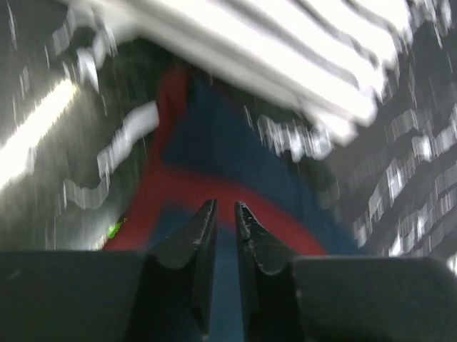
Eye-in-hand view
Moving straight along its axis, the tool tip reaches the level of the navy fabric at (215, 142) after 4.1 cm.
